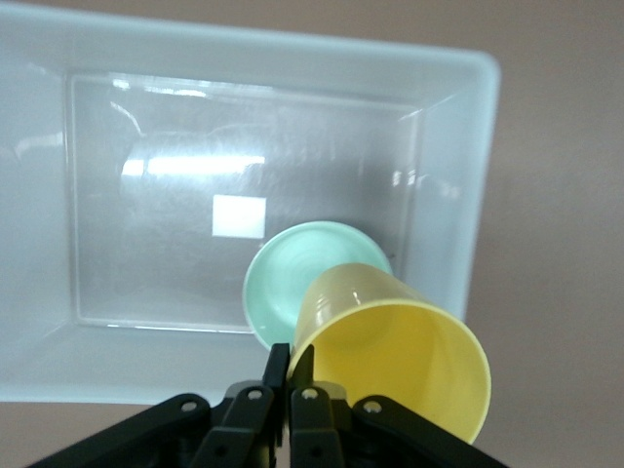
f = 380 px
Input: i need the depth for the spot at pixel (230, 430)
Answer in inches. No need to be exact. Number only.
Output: 4
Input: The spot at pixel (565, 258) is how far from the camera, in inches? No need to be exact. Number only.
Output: 14
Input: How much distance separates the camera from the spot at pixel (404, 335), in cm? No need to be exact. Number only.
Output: 21
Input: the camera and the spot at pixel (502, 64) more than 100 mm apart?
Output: yes
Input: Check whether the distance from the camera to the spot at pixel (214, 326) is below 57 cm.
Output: yes
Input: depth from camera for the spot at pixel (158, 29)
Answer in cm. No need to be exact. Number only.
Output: 21
